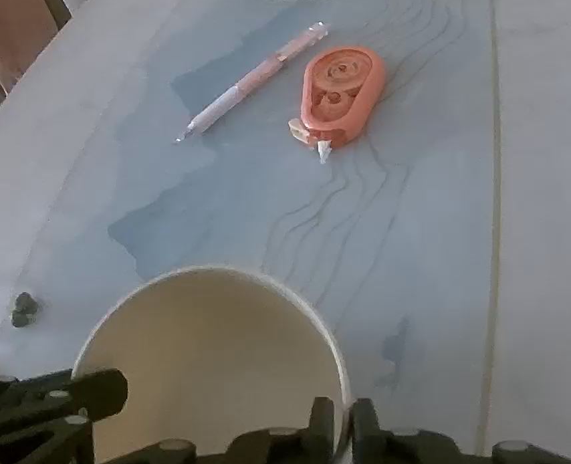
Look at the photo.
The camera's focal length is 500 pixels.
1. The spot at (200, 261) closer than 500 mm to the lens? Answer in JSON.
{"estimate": true}
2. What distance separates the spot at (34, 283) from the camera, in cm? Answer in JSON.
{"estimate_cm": 30.2}
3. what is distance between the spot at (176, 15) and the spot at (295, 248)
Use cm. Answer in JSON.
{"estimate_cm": 31.4}
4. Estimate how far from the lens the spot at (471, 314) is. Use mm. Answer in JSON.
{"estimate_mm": 214}
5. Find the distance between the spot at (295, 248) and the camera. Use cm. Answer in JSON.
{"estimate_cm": 26.0}
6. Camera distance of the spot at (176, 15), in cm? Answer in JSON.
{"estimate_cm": 45.0}
